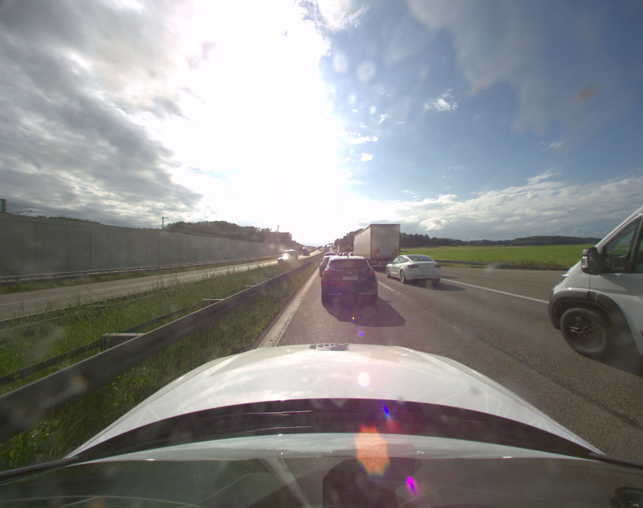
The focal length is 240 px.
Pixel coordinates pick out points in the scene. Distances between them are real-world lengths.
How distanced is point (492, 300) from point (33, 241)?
106 ft

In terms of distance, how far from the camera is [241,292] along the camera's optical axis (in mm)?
5306

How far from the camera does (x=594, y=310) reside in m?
3.33

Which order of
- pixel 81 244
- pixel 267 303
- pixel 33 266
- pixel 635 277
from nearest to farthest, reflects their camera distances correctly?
1. pixel 635 277
2. pixel 267 303
3. pixel 33 266
4. pixel 81 244

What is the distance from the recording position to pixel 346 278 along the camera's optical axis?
7152mm

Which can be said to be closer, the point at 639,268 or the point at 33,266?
the point at 639,268

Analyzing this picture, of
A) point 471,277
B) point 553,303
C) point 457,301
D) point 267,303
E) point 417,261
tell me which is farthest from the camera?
point 471,277

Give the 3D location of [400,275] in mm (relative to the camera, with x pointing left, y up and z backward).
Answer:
(-3922, -1185, -12705)

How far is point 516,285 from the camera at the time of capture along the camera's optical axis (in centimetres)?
1061

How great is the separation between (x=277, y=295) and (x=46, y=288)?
18.6m

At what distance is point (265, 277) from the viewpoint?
8273 millimetres

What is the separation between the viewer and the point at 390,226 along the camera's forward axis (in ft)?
68.3

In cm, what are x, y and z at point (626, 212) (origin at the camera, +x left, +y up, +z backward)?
(-374, 50, -300)

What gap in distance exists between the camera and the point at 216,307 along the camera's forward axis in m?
4.10

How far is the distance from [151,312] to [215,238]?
53652 mm

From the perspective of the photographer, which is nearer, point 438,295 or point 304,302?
point 304,302

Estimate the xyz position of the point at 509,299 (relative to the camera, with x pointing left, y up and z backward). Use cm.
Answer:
(-579, -147, -758)

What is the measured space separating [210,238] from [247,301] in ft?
164

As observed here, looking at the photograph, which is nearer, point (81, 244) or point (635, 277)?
point (635, 277)

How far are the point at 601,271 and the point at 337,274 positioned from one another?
5225 mm

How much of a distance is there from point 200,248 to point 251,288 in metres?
45.8

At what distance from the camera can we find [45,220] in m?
21.1

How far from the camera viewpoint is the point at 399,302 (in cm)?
736
